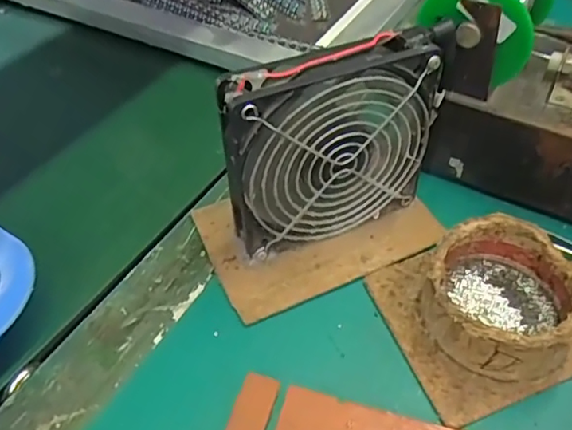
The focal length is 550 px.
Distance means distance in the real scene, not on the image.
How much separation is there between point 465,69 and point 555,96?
6.4 centimetres

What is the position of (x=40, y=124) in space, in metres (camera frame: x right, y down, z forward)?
(-0.198, -0.073, 0.459)

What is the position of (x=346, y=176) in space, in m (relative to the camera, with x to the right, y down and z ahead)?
(0.036, -0.022, 0.321)

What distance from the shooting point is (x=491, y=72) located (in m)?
0.326

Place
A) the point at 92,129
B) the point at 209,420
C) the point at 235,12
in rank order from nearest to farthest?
1. the point at 209,420
2. the point at 92,129
3. the point at 235,12

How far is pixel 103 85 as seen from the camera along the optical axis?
0.494 metres

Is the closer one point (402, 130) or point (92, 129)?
point (402, 130)

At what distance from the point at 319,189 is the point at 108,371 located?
0.150 m

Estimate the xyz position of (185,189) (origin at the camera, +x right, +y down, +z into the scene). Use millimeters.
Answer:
(-70, -18, 392)

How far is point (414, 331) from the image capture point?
307 millimetres

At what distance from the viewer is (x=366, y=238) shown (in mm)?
354

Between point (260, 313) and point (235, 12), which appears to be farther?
point (235, 12)

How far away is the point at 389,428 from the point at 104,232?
0.224 m

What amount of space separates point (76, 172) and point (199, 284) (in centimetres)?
15.0

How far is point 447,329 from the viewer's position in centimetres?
28.1

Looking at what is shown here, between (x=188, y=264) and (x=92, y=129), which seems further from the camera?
(x=92, y=129)

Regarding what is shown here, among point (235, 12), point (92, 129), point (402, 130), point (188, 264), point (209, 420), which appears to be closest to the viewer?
point (209, 420)

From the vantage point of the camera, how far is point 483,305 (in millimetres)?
309

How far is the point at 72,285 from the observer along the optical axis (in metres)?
0.351

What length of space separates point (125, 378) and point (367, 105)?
0.192 m

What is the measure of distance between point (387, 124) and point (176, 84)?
248 millimetres

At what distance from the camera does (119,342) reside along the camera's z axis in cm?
31.5

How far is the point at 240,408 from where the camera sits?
281 millimetres
